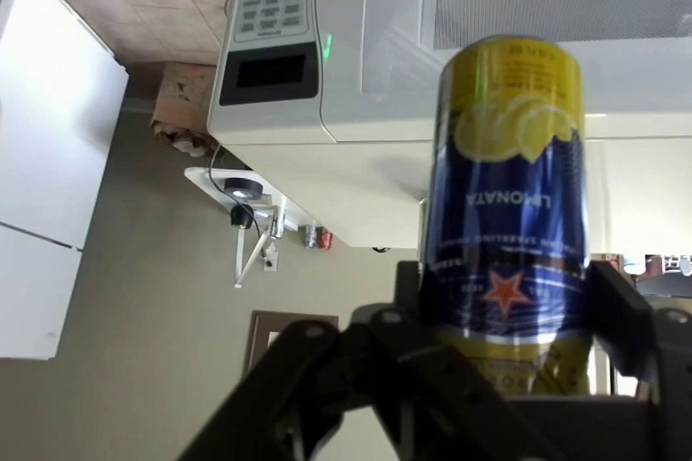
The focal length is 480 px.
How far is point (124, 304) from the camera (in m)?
2.52
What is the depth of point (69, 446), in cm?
236.7
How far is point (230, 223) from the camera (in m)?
2.61
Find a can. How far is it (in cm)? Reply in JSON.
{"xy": [509, 182], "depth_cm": 14.3}
